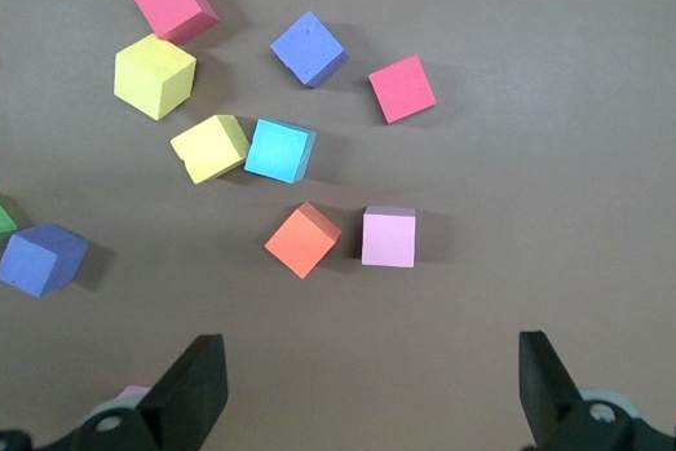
How much left-right adjustment before the fingers are lined up with the blue cube at column 313, row 53? My estimate is 3.5 inches to the left.
What's the depth of the blue cube at column 313, row 53 in this frame? Close to 21.9 inches.
wrist cam says up or down from the gripper axis for the blue cube at column 313, row 53? Should be up.
